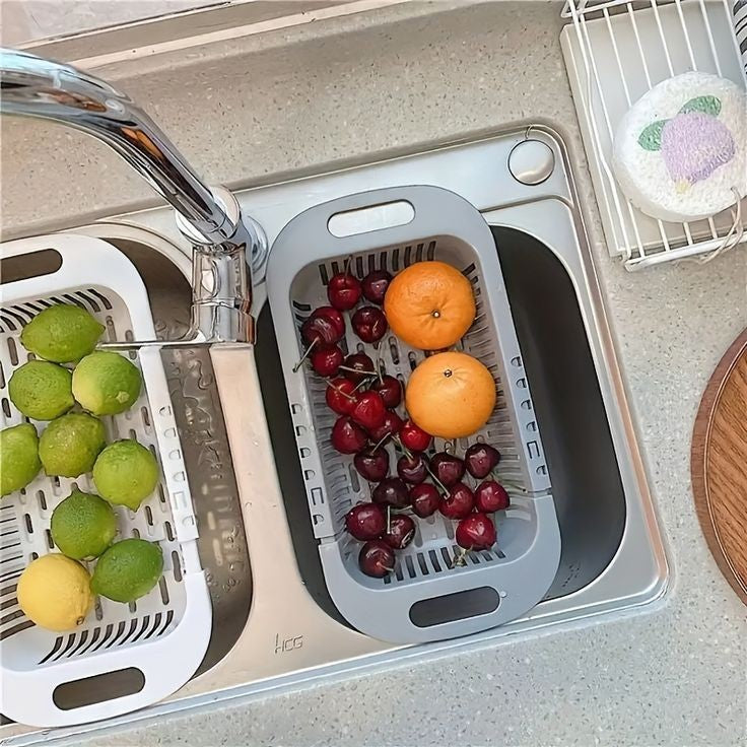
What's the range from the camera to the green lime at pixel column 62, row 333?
0.884 m
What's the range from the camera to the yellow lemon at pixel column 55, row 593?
0.868 m
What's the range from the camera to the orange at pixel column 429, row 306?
0.877 m
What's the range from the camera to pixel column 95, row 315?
0.930 m
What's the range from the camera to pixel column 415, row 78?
0.897 m
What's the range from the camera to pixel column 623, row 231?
0.865 m
